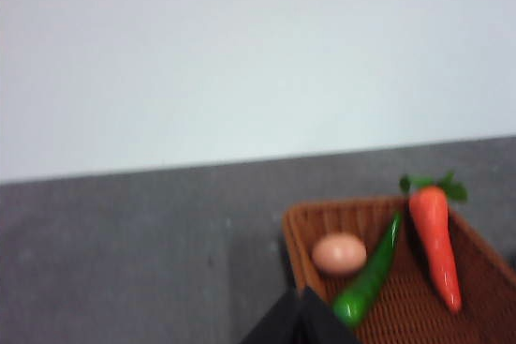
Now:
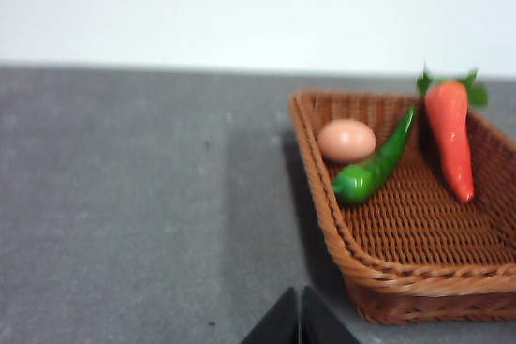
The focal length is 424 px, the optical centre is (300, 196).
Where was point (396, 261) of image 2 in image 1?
out of view
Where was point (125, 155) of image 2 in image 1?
[134, 284]
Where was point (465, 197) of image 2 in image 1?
[454, 307]
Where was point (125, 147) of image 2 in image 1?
[134, 275]
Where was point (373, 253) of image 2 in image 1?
out of view
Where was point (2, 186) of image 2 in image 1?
[25, 337]
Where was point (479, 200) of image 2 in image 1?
[467, 308]
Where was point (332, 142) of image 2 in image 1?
[326, 257]
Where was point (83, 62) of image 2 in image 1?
[88, 173]
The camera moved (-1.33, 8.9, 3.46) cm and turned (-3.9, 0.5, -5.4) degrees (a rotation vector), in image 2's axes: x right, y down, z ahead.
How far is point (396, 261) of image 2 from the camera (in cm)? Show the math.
Match in image 1: out of view, so can't triangulate
Estimated depth ≈ 31.4 cm
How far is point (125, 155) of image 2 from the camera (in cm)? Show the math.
Match in image 1: (134, 284)
Lens distortion: small
Without the rotation = (134, 284) rotated by (3.9, -0.5, 5.4) degrees = (125, 239)
Disparity in y = 239 - 155 = 84 px
Pixels from centre = 239 - 196 = 43 px
Depth = (focal length · move down - pixels from centre · move ahead) / disparity = (424 · 8.9 - 43 · 3.46) / 84 = (3773.6 - 148.78) / 84 = 3624.82 / 84 = 43.2 cm
